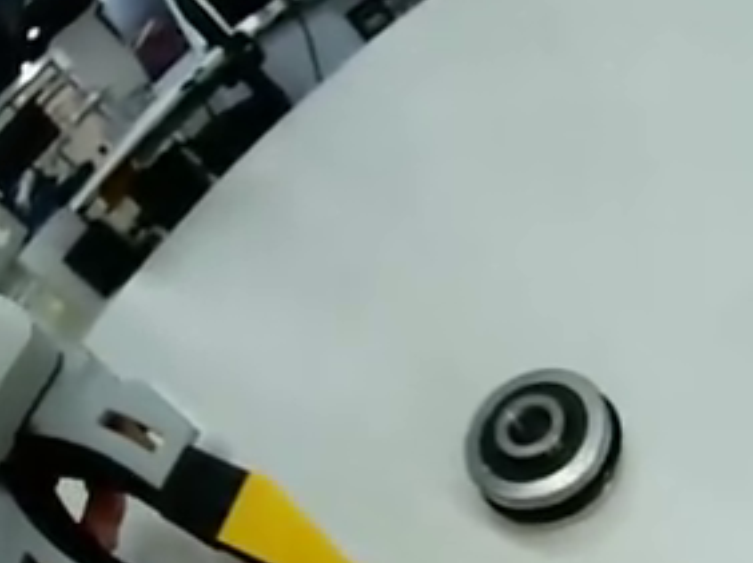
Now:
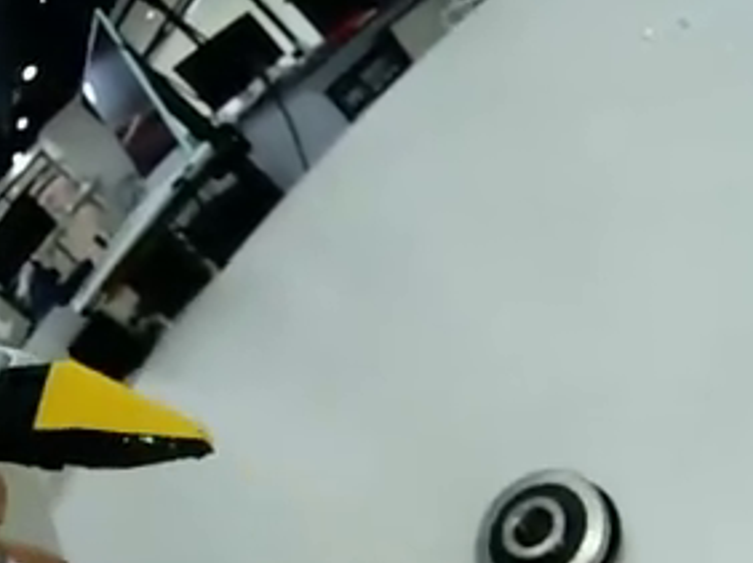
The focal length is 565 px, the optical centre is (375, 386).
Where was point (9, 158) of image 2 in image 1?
[17, 67]
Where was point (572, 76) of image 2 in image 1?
[601, 10]
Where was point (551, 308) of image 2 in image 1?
[561, 221]
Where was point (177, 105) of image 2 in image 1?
[194, 13]
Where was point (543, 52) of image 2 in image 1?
out of view
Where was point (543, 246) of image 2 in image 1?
[557, 163]
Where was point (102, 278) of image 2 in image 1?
[101, 178]
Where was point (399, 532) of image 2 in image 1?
[386, 430]
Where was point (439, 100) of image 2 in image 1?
[462, 23]
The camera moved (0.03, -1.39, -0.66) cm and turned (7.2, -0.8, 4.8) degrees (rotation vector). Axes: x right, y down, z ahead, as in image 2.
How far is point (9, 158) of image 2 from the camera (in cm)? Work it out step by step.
In image 1: (17, 67)
Lens distortion: too large to triangulate
Depth ≈ 413.4 cm
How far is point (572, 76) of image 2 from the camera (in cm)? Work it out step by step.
In image 1: (601, 10)
Lens distortion: too large to triangulate
Depth ≈ 38.3 cm
